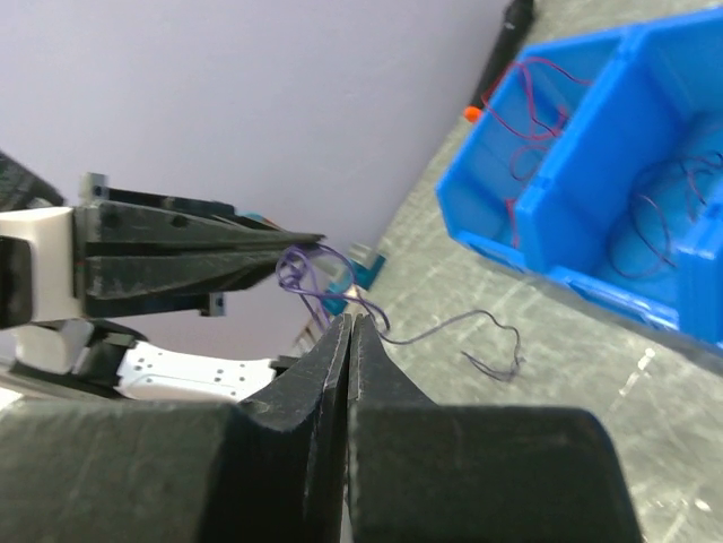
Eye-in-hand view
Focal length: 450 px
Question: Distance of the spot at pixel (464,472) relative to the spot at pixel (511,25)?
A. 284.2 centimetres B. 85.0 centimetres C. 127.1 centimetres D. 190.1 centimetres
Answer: B

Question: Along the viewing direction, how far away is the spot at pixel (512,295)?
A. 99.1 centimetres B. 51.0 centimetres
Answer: B

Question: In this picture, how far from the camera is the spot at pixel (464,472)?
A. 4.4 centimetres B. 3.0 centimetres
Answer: B

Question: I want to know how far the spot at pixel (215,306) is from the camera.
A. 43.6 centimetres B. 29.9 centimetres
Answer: B

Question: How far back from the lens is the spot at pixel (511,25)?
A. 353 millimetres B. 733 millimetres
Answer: B

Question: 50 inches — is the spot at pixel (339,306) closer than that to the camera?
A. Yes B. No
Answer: A

